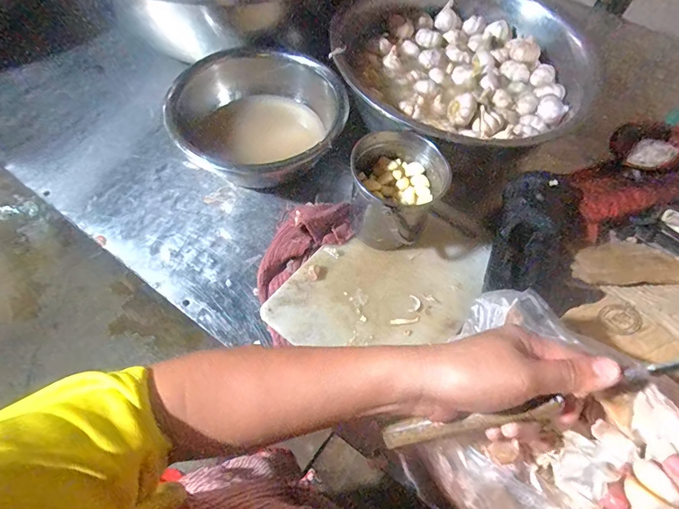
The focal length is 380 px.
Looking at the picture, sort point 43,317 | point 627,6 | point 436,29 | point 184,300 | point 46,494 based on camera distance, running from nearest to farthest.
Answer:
1. point 46,494
2. point 184,300
3. point 436,29
4. point 627,6
5. point 43,317

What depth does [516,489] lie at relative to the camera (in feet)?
1.041

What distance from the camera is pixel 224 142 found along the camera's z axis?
72.1 centimetres

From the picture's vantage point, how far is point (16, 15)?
57.1cm

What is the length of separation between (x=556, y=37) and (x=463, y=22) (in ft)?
0.637

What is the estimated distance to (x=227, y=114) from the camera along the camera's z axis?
2.348ft

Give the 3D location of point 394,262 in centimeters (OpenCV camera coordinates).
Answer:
(8.5, 1.2, 59.2)

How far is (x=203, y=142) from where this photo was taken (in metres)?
0.710

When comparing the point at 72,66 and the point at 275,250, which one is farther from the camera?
the point at 72,66

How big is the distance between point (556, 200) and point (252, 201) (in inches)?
19.03

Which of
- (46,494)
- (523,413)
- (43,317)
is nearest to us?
(46,494)

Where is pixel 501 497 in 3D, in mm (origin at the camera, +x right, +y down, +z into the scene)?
(144, 216, 342)

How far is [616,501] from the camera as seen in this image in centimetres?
23.4

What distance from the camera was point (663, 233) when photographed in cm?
63.5

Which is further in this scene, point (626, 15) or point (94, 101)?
point (626, 15)

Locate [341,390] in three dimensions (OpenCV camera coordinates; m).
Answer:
(0.001, 0.095, 0.268)

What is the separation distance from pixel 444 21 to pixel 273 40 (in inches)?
13.87

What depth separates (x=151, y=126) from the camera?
0.736 m

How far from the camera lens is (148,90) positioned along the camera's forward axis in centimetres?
83.7

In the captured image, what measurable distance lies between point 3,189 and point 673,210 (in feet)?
7.660

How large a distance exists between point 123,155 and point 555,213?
75.3 cm

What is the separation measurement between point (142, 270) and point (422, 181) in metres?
0.450

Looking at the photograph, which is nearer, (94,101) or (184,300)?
(184,300)
